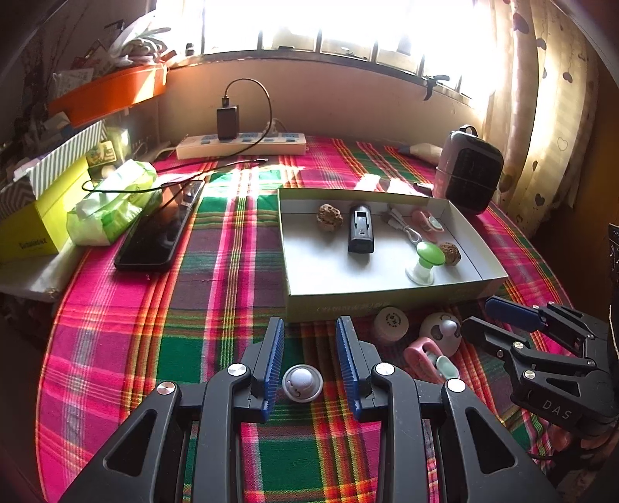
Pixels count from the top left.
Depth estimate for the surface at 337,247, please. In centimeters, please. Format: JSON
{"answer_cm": 24.5}
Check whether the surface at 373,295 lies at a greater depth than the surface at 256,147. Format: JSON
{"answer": false}
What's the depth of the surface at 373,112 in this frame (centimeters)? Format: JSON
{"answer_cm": 51.0}
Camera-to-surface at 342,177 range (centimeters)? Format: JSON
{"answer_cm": 36.0}
